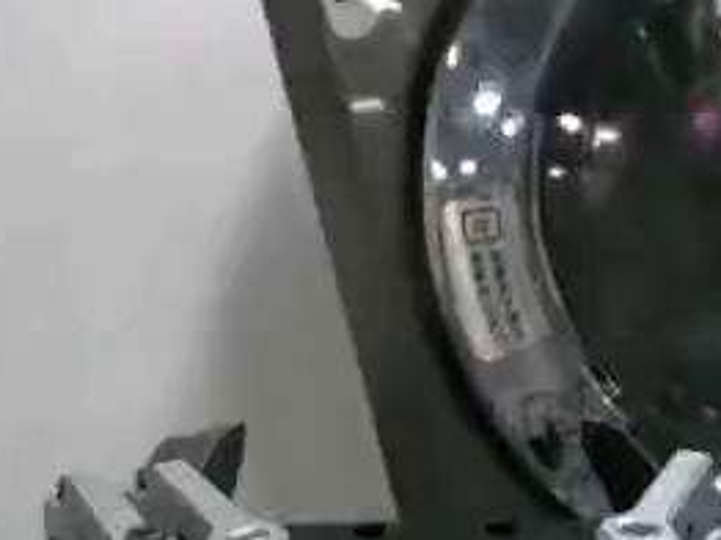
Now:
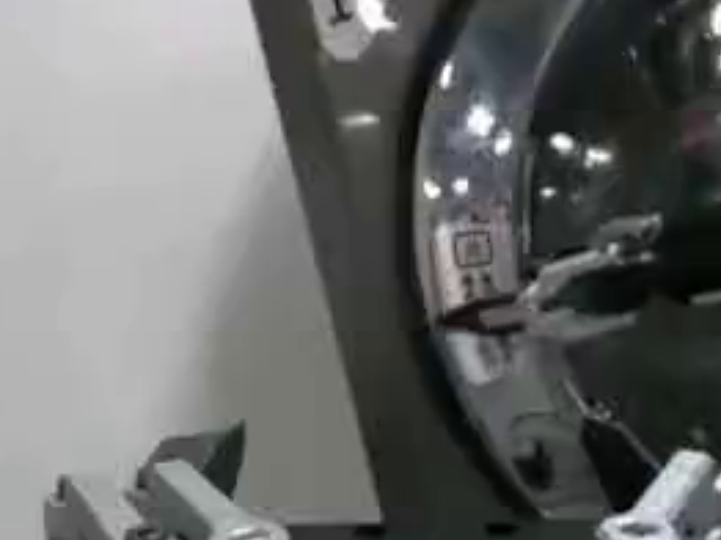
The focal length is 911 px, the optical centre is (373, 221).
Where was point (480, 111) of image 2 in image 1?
[488, 90]
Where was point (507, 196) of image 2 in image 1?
[516, 176]
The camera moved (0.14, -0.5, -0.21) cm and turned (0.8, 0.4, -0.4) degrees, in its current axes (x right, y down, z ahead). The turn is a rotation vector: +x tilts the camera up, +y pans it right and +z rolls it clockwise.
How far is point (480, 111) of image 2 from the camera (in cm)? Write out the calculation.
Same point in image 1: (488, 90)
Lens distortion: small
With the camera's turn undone = (488, 90) rotated by (-0.8, -0.4, 0.4) degrees = (482, 104)
Parallax in y = 104 - 111 = -7 px, too small to triangulate
Depth by eye: about 57.3 cm
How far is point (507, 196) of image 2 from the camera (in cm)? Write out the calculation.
Same point in image 1: (516, 176)
Lens distortion: small
With the camera's turn undone = (516, 176) rotated by (-0.8, -0.4, 0.4) degrees = (510, 190)
Parallax in y = 190 - 196 = -6 px, too small to triangulate
Depth by eye: about 56.8 cm
